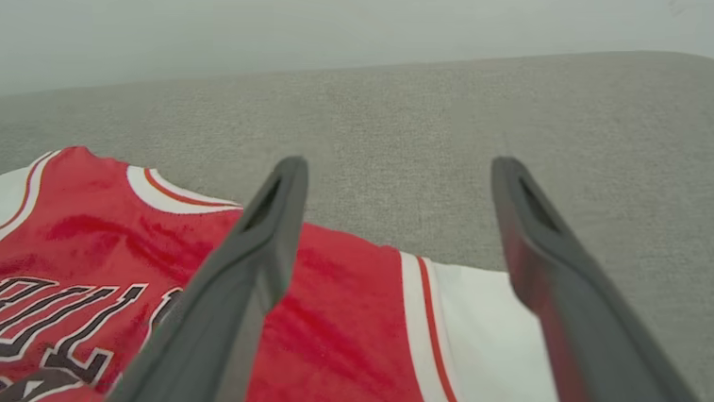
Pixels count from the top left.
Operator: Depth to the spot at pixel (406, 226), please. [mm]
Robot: 280
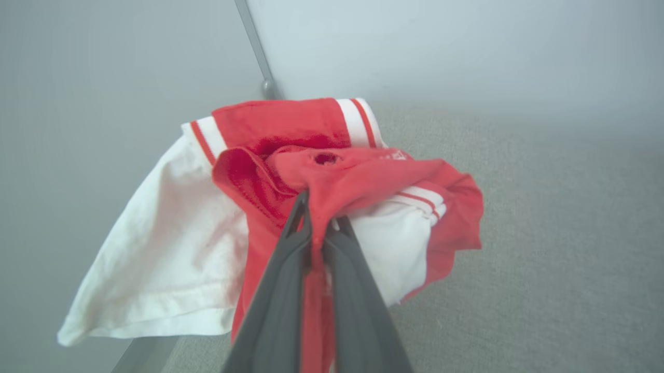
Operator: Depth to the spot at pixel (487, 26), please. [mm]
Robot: 383
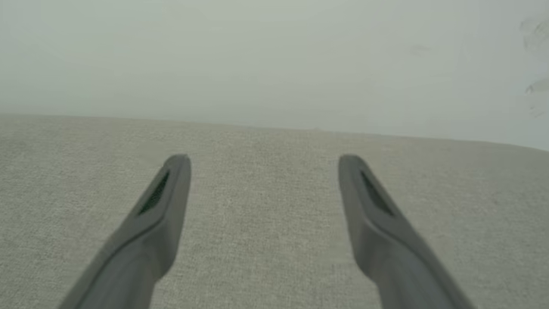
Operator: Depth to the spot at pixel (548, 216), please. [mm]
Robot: 343
